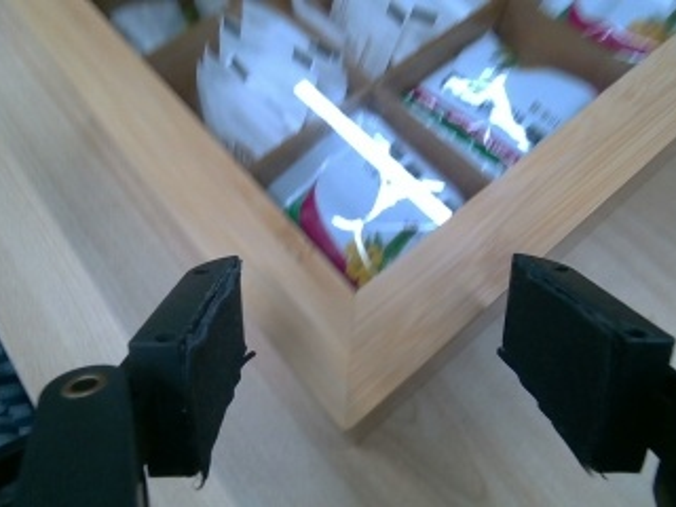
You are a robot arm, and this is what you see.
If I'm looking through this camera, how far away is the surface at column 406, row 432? 180 mm
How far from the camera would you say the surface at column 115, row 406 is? 59 mm
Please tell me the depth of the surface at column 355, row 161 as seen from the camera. 152 mm
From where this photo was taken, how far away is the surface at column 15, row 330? 207 mm
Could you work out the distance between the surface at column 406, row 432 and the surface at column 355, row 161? 106 mm
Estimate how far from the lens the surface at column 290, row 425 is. 183 mm
